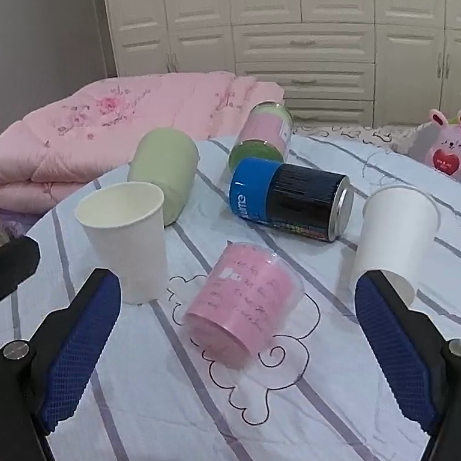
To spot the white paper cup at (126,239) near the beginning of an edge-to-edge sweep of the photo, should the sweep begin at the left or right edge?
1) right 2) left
2)

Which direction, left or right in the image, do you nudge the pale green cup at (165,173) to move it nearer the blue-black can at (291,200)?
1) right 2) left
1)

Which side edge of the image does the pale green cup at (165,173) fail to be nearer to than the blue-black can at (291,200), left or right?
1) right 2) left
1)

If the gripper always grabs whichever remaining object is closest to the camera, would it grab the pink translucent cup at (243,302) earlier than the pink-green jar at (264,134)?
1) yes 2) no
1)

